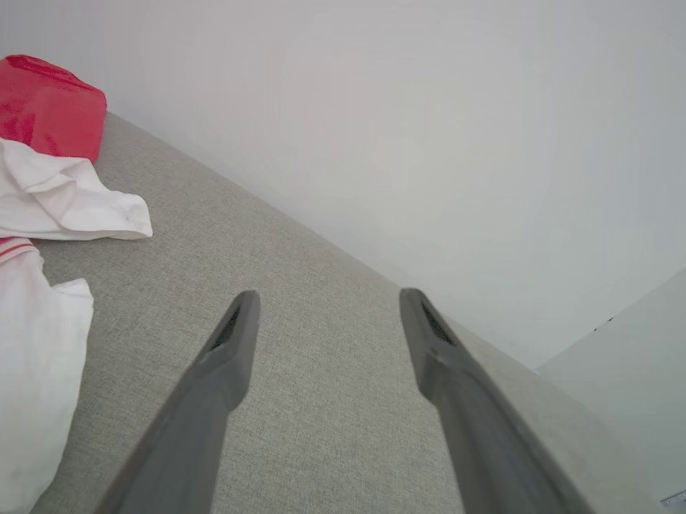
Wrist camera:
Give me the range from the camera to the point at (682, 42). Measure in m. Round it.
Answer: 0.48 meters
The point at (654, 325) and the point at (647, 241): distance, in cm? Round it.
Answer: 33 centimeters
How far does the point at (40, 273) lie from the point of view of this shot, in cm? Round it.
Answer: 19 centimeters
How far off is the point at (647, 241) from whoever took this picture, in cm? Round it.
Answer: 65 centimeters
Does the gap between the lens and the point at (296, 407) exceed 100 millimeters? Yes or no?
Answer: yes
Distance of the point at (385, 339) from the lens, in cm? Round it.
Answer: 36 centimeters
